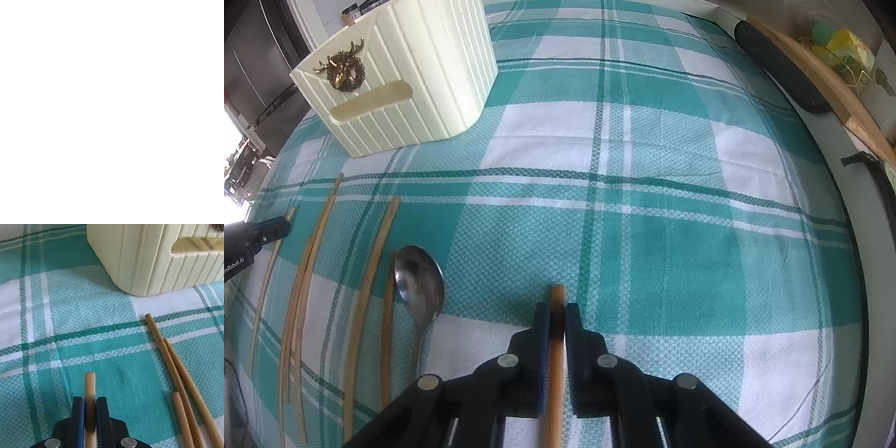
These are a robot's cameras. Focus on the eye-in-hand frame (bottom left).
### In this picture, how far from the camera is pixel (70,329)?
About 16.6 cm

### Find the real distance, not the image one, between the wooden chopstick at (89,386) and the cream ribbed utensil holder at (158,231).
About 11.7 cm

### Can you tell how far the wooden chopstick at (89,386) is from the camera?
About 13.0 cm

### what's the real distance pixel (70,329) to pixel (64,408)
About 6.5 cm

